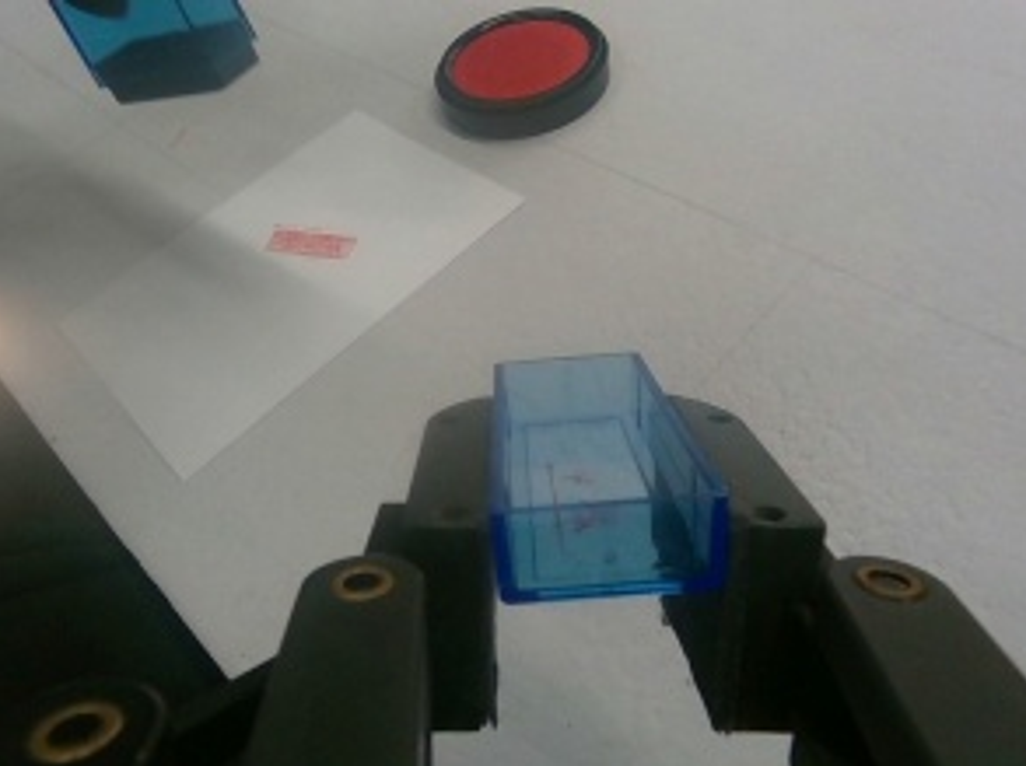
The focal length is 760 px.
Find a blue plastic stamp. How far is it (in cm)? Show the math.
Position in the image: (576, 533)
Edge pixels: (492, 482), (713, 470)
Span in pixels = √((713 − 492)² + (482 − 470)²) = 221 px
Real span ≈ 2.4 cm
Distance = focal length × real span ÷ span in pixels = 760 × 2.4 ÷ 221 = 8.3 cm
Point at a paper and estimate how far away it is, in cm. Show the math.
Position in the image: (229, 316)
Edge pixels: (123, 402), (428, 150)
Span in pixels = √((428 − 123)² + (402 − 150)²) = 396 px
Real span ≈ 14.5 cm
Distance = focal length × real span ÷ span in pixels = 760 × 14.5 ÷ 396 = 27.8 cm
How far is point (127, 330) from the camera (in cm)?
27.4
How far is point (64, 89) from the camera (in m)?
0.38
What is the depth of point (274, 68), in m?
0.36
